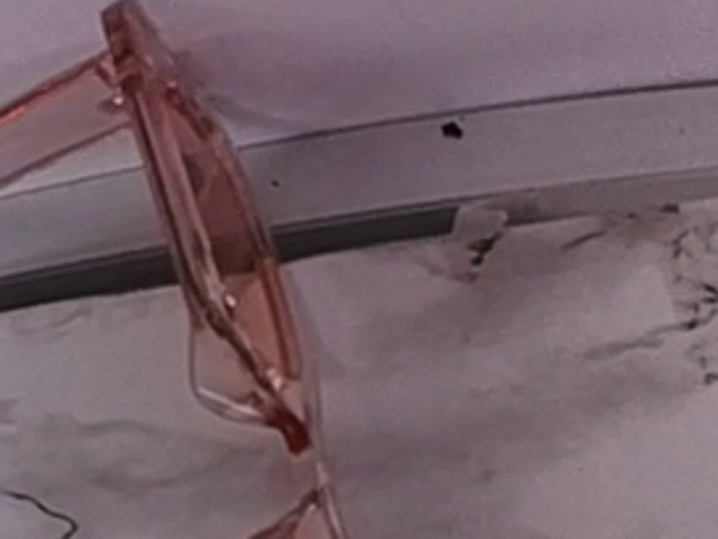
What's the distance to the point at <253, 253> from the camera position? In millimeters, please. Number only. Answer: 159
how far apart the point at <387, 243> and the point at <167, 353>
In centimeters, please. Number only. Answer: 4.2
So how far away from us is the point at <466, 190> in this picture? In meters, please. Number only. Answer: 0.163
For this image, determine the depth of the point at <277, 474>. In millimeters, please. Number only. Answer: 141
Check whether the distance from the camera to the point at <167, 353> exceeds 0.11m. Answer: Yep.
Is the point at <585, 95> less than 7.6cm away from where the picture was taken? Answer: Nope.
